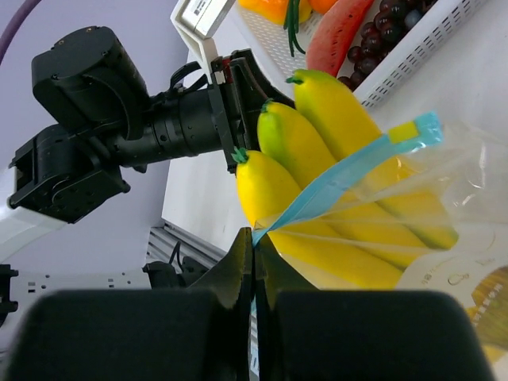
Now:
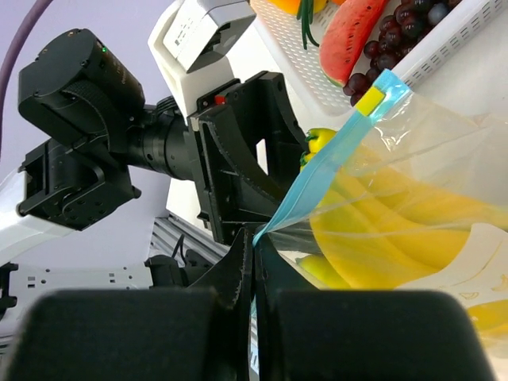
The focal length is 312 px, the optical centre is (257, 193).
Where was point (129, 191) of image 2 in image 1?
moved
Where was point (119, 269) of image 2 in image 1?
[118, 274]
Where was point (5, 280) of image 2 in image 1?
[5, 287]
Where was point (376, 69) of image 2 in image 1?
[360, 72]
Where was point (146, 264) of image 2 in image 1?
[144, 270]
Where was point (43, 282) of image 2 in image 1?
[43, 287]
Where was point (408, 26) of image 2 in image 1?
[387, 31]
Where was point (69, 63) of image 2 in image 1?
moved
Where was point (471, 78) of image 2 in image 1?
[448, 78]
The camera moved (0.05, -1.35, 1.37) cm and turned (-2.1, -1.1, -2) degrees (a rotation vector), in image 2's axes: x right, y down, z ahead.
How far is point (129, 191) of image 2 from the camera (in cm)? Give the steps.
In image 1: it moved, so can't triangulate
Depth ~ 27.1 cm
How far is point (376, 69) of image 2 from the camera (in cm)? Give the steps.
In image 1: (360, 72)
Lens distortion: small
Corrected for the turn = (360, 72) rotated by (2.1, 1.1, 2) degrees = (373, 62)
Shift in y = 62 - 69 = -7 px, too small to triangulate
Depth ~ 34.9 cm
